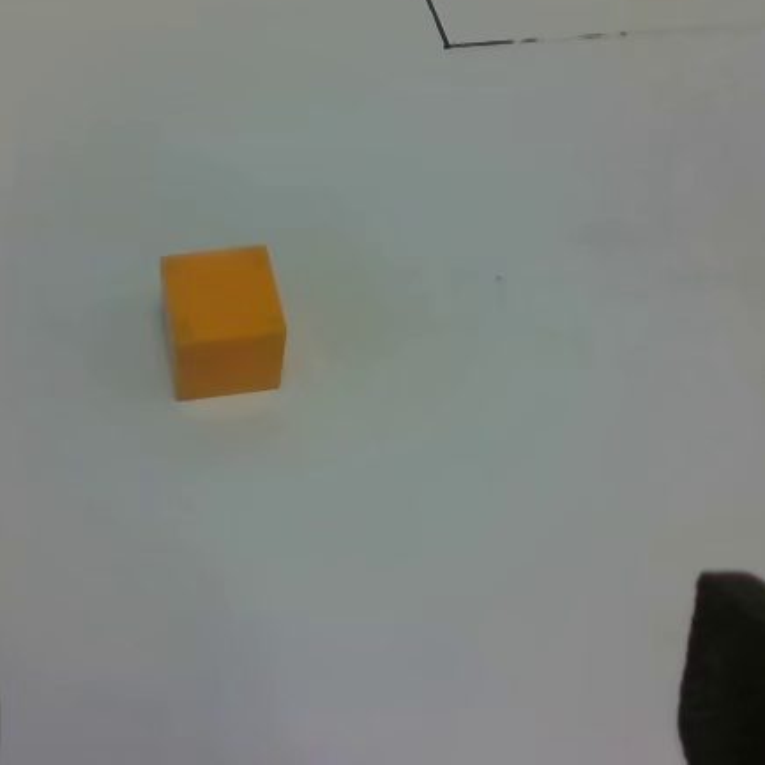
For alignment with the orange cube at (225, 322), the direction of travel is left.
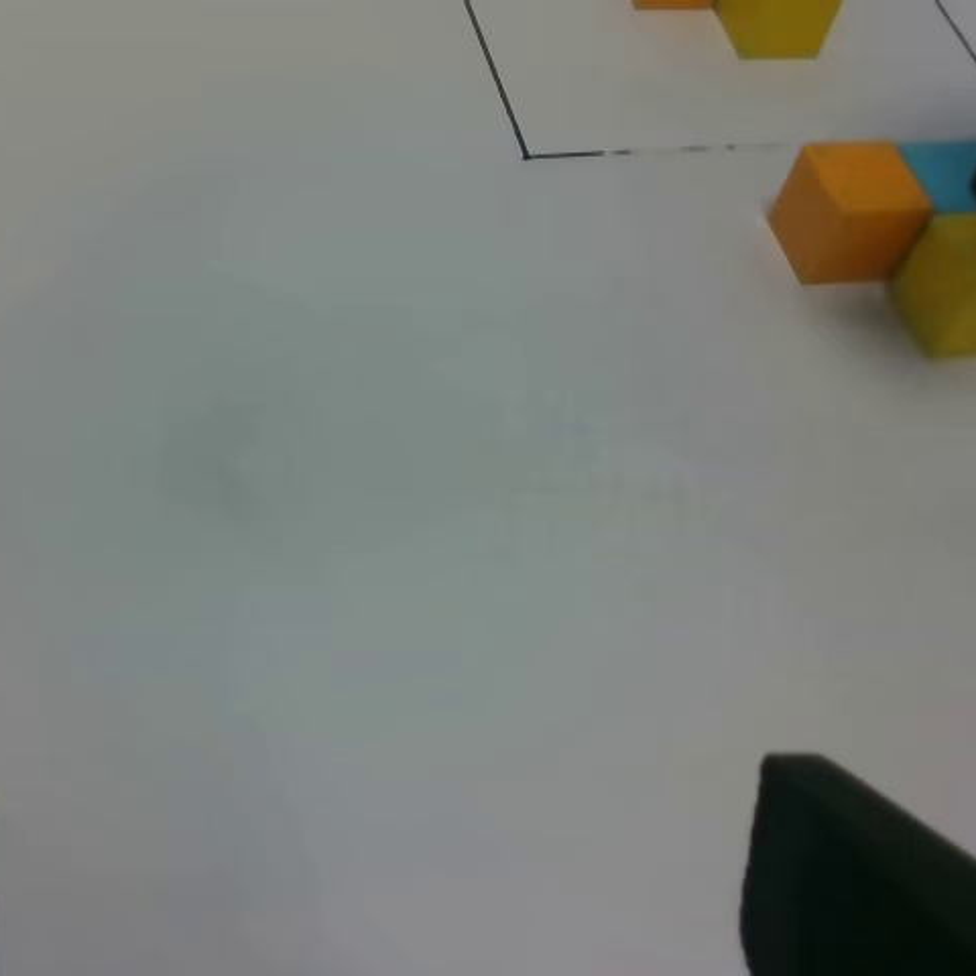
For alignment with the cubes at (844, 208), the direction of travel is right.
